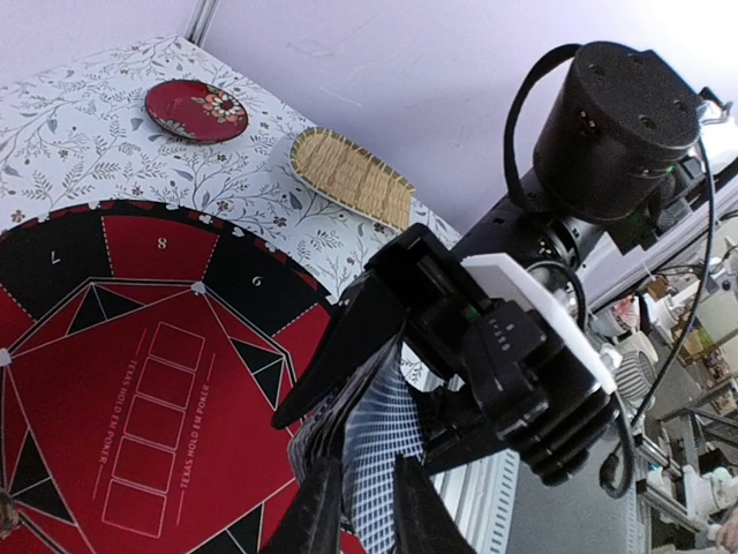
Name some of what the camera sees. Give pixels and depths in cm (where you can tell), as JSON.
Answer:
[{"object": "red plate", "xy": [196, 110], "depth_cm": 51.1}, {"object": "top card", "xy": [375, 462]}]

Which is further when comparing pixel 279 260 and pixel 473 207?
pixel 473 207

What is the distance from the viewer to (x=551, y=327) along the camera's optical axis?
87 millimetres

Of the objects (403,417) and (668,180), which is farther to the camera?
(668,180)

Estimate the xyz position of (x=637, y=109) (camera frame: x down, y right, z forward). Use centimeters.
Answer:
(-5.7, 9.4, 10.6)

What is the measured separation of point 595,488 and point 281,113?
831 mm

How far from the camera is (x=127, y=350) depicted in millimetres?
292

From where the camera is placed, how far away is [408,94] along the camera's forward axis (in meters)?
0.65

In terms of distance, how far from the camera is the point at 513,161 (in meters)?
0.17

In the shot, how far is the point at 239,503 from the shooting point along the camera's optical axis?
0.27 m

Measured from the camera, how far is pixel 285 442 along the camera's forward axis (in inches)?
12.75

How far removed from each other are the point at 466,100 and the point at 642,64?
559 mm

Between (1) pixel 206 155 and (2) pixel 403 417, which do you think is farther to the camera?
(1) pixel 206 155

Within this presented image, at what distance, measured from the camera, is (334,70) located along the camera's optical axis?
664 mm

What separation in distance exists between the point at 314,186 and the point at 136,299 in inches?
10.83

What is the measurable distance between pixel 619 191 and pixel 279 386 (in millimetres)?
320

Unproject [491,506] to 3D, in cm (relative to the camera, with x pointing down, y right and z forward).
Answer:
(27.5, 14.8, 39.1)

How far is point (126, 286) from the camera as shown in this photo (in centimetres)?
32.3
